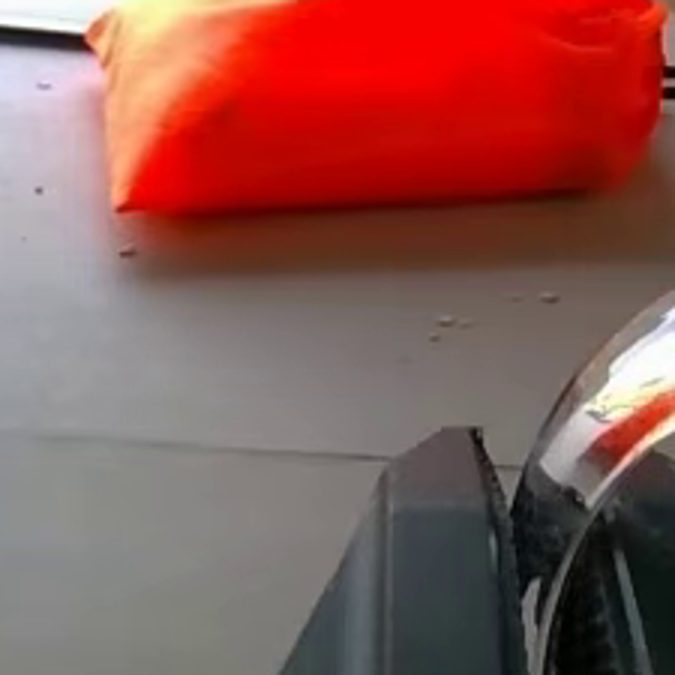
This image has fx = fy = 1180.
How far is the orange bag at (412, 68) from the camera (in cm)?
33.4
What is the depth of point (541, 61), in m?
0.31
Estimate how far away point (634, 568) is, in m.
0.07
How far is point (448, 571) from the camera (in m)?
0.07
